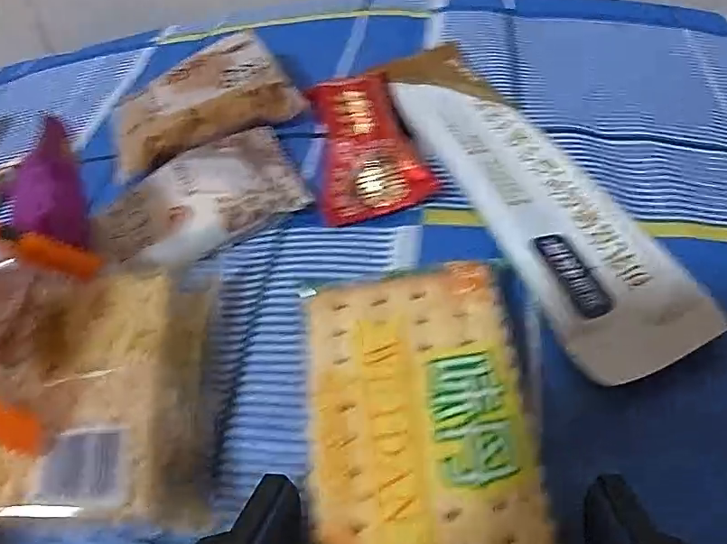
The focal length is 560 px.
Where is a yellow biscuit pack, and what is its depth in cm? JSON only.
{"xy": [425, 445], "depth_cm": 11.3}
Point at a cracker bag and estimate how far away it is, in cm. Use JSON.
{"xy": [46, 391], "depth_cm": 11.0}
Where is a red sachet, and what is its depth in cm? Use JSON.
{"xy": [367, 152], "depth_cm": 17.5}
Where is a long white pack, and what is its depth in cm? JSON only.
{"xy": [561, 228], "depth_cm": 15.7}
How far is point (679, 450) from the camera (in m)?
0.13
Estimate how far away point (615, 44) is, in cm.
23.5
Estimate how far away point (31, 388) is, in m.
0.11
